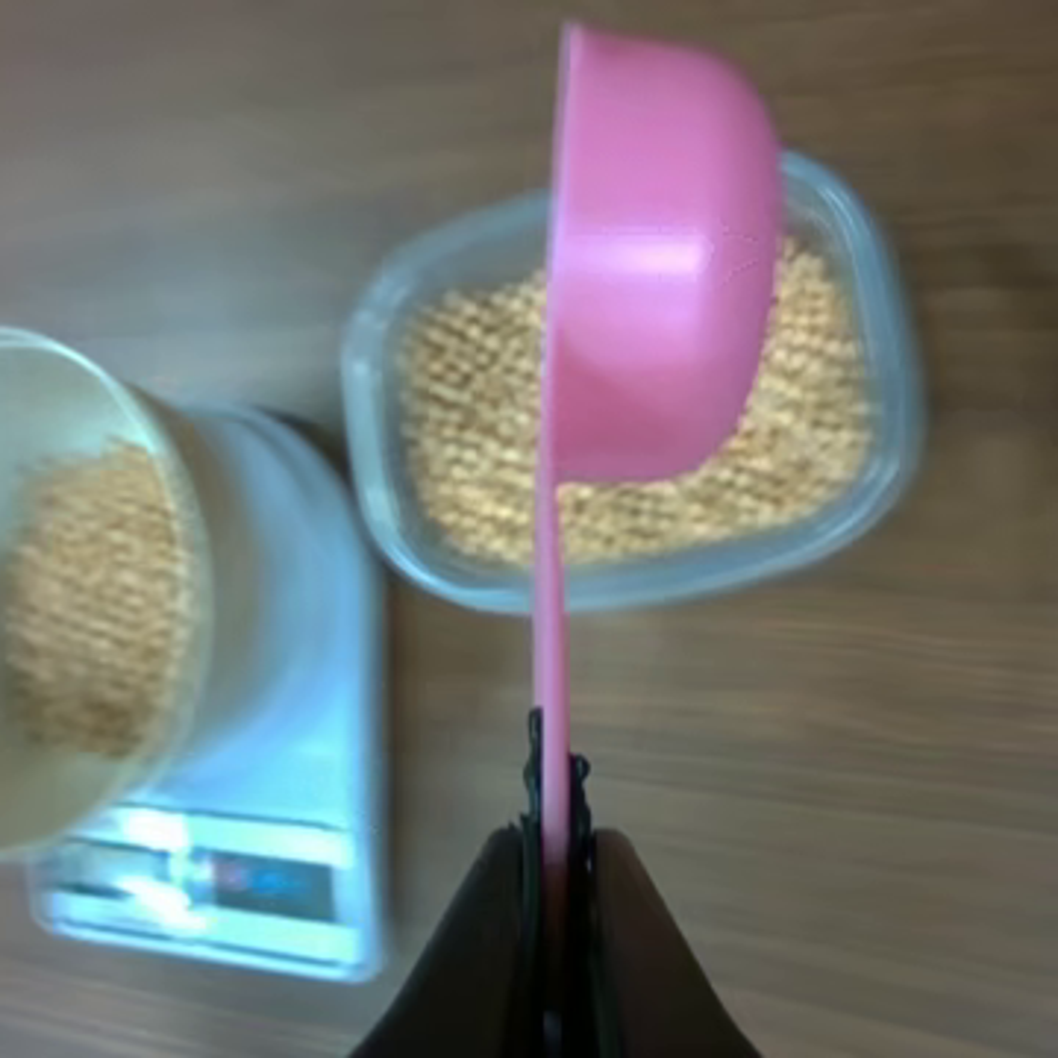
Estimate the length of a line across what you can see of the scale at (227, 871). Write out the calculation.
Real size ~ 20.9 cm
Edges: (199, 956), (285, 428)
Size in the image = sqrt((285 - 199)**2 + (956 - 428)**2) = 535 px
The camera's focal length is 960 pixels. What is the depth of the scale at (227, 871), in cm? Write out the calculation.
Distance = focal length * real size / size in the image = 960 * 20.9 / 535 = 37.5 cm
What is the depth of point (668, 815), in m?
0.332
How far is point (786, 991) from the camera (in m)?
0.317
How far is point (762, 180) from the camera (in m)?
0.136
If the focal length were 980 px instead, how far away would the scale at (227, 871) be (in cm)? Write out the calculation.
Distance = focal length * real size / size in the image = 980 * 20.9 / 535 = 38.3 cm
